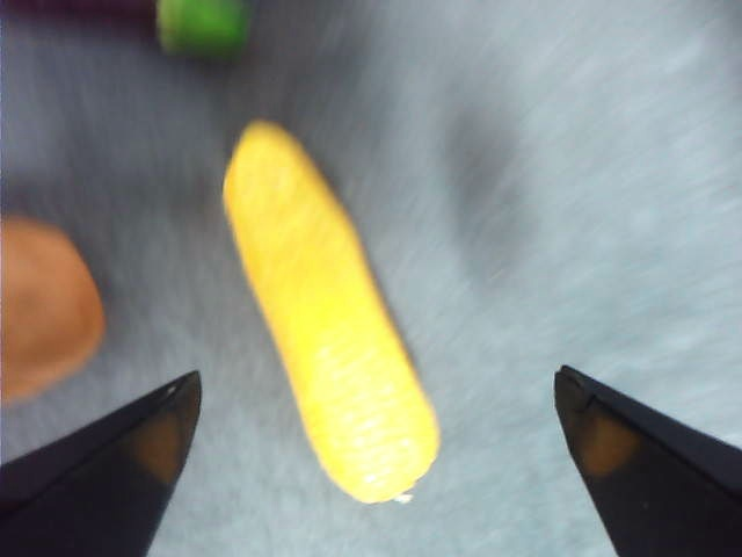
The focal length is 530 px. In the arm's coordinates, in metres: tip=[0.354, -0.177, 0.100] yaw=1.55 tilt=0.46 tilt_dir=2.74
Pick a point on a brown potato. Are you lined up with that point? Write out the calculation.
Brown potato: pixel (41, 304)
Where the gripper would land: (358, 370)
Offset right in the picture: about -0.089 m
Offset up in the picture: about 0.021 m
Picture right, in the arm's axes = (cos(yaw), sin(yaw)) = (cos(1.55), sin(1.55)) = (0.021, 1.000)
Picture up, in the arm's axes = (-sin(yaw), cos(yaw)) = (-1.000, 0.021)
Move = offset right * picture right + offset up * picture up = -0.089 * (0.021, 1.000) + 0.021 * (-1.000, 0.021) = (-0.023, -0.089) m
New position = tip + move = (0.354, -0.177) + (-0.023, -0.089) = (0.331, -0.266) m
Distance to move = sqrt((-0.023)^2 + (-0.089)^2) = 0.092 m
Lined up (within 0.02 m)? 0.092 >= 0.02, so no
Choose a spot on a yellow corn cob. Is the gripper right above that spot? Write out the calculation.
Yellow corn cob: pixel (331, 313)
Where the gripper would land: (358, 370)
Offset right in the picture: about -0.008 m
Offset up in the picture: about 0.018 m
Picture right, in the arm's axes = (cos(yaw), sin(yaw)) = (cos(1.55), sin(1.55)) = (0.021, 1.000)
Picture up, in the arm's axes = (-sin(yaw), cos(yaw)) = (-1.000, 0.021)
Move = offset right * picture right + offset up * picture up = -0.008 * (0.021, 1.000) + 0.018 * (-1.000, 0.021) = (-0.018, -0.008) m
New position = tip + move = (0.354, -0.177) + (-0.018, -0.008) = (0.336, -0.185) m
Distance to move = sqrt((-0.018)^2 + (-0.008)^2) = 0.01970 m
Lined up (within 0.02 m)? 0.01970 < 0.02, so yes
